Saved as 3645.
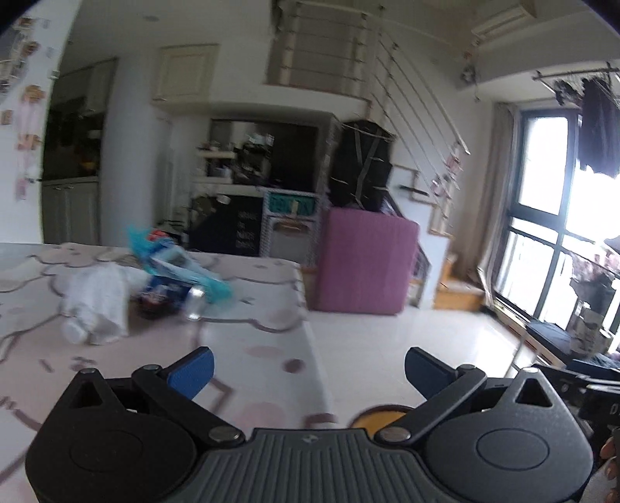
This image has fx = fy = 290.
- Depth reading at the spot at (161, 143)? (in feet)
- 6.6 feet
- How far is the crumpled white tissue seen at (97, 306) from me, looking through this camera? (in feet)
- 0.9 feet
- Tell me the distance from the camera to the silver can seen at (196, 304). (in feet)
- 1.2 feet
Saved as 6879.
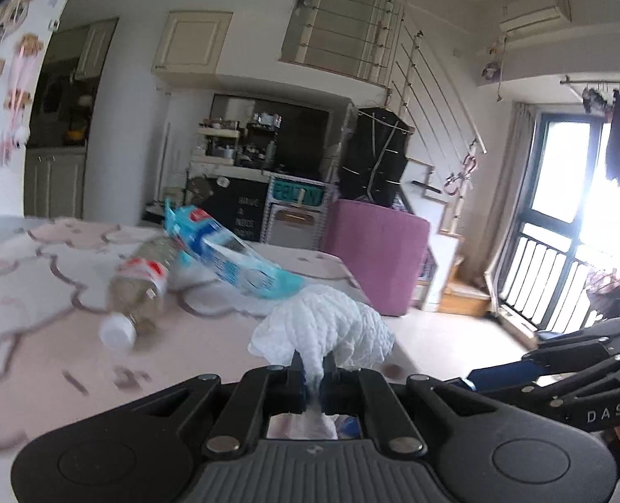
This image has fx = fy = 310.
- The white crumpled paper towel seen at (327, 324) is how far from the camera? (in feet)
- 0.4 feet
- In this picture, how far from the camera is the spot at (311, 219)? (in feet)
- 7.0 feet
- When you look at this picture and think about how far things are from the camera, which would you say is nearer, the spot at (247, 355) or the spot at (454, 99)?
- the spot at (247, 355)
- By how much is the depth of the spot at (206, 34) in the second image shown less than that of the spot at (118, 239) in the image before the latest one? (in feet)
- 1.2 feet
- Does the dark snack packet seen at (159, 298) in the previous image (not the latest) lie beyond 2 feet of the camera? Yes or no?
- no
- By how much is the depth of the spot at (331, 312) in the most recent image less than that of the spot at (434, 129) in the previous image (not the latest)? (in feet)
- 5.8 feet
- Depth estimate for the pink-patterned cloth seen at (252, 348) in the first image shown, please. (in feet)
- 1.2 feet
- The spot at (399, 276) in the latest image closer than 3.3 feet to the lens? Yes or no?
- no
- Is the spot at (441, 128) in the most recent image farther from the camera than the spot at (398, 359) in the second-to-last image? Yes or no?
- yes
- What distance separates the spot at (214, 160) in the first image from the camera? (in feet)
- 6.7 feet
